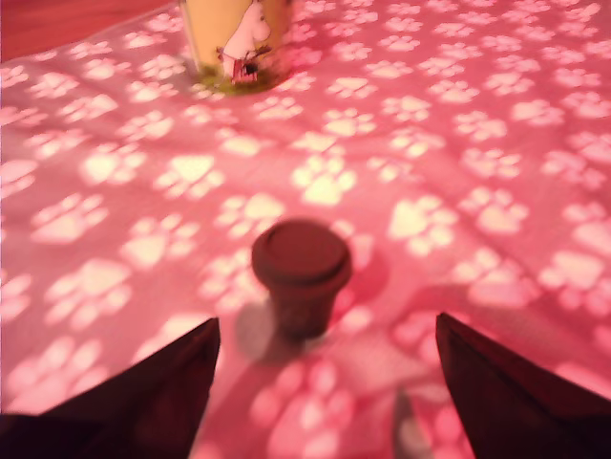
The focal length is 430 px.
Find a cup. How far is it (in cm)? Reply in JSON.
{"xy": [302, 260], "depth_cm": 14.2}
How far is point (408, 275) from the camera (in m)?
0.188
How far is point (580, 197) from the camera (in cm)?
22.5
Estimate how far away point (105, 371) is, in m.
0.157
